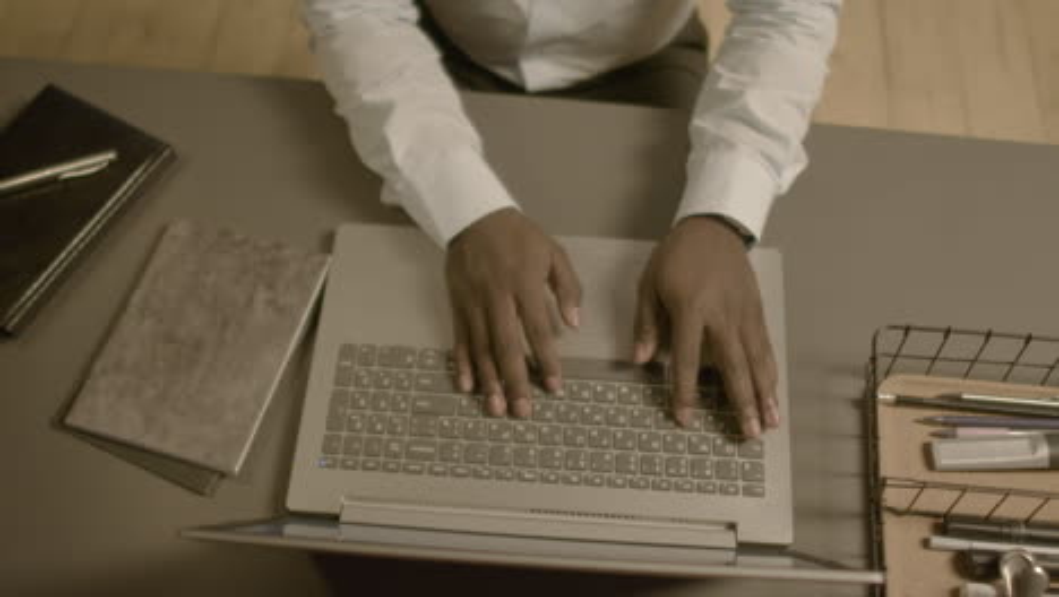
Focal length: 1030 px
Q: Which would the camera see as farther away: the laptop hinge or the shirt cuff near (x=449, y=193)? Answer in a sentence.
A: When the laptop hinge and the shirt cuff near (x=449, y=193) are compared by camera distance, the farther is the shirt cuff.
Q: What distance separates the point at (x=630, y=211) from the camera? Answer in a sentence.
A: Relative to the camera, the point at (x=630, y=211) sits at a depth of 84.1 centimeters.
Q: Find the distance between the dark hardcover notebook near (x=200, y=351) and the camera. Answer in a sentence.
A: The scene depth at the dark hardcover notebook near (x=200, y=351) is 75.7 centimeters.
Q: Calculate the distance from the laptop keyboard near (x=539, y=444) to the point at (x=630, y=211). Answer in a sentence.
A: The real-world distance between the laptop keyboard near (x=539, y=444) and the point at (x=630, y=211) is approximately 22.0 centimeters.
Q: I want to know how far the laptop is from the camera. Answer in a sentence.
A: The laptop has a depth from the camera of 72.1 centimeters.
